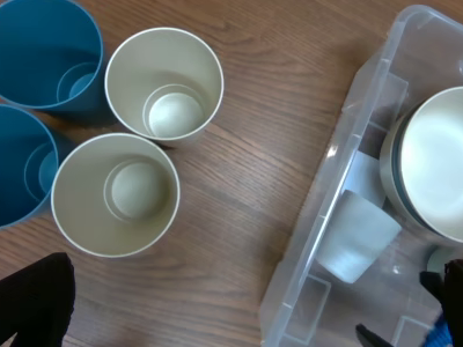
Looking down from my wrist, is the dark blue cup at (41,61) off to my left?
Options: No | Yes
Yes
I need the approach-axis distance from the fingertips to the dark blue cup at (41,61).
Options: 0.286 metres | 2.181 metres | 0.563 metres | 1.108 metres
0.286 metres
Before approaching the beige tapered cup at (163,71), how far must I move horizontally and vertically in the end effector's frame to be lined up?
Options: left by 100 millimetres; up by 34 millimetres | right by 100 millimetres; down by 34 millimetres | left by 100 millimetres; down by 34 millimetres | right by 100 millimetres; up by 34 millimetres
left by 100 millimetres; down by 34 millimetres
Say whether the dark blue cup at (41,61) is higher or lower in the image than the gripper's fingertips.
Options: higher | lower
higher
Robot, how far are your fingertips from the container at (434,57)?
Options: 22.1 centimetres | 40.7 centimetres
40.7 centimetres
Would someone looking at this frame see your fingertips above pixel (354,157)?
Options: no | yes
no
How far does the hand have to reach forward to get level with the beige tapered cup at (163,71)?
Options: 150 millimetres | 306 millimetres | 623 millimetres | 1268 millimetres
306 millimetres
